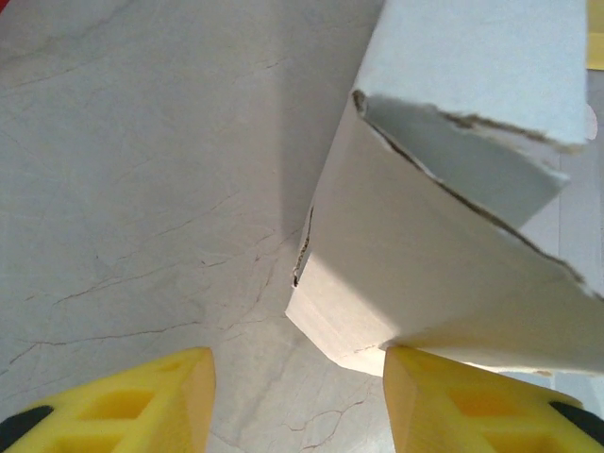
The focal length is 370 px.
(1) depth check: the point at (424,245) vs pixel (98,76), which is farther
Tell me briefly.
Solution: My answer is pixel (98,76).
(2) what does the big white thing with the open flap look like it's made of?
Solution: it looks like it's made of cardboard.
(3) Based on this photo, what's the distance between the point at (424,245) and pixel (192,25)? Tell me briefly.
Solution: That's roughly 0.195 metres.
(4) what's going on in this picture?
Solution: two yellow gripper fingers are near an open white cardboard box on a grey, marble-look surface with brownish veins.
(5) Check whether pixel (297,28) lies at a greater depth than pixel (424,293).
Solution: yes
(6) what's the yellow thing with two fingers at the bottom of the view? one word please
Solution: gripper
